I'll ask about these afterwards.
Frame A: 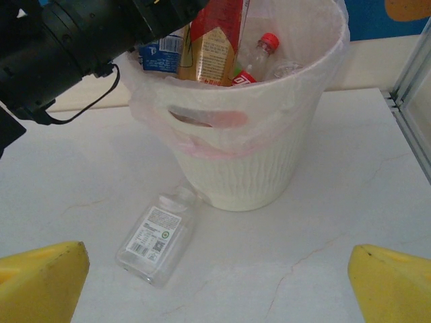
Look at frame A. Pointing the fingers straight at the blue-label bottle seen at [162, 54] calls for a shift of 6.9 cm left and 4.4 cm up.
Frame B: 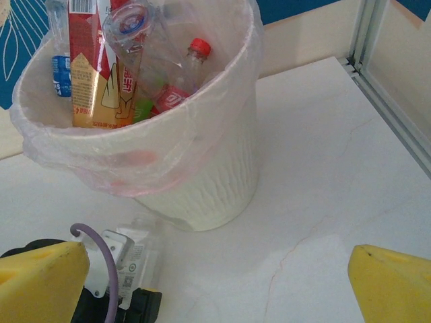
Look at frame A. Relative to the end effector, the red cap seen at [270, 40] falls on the right.
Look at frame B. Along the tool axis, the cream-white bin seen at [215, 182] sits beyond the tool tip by 21.7 cm.
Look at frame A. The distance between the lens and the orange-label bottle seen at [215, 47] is 32.1 cm.
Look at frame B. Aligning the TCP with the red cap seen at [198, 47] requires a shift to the left.
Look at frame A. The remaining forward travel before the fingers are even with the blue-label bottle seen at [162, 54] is 28.2 cm.
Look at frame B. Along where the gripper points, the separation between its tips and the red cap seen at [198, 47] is 35.3 cm.
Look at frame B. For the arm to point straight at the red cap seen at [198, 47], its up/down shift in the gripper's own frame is 4.8 cm up.
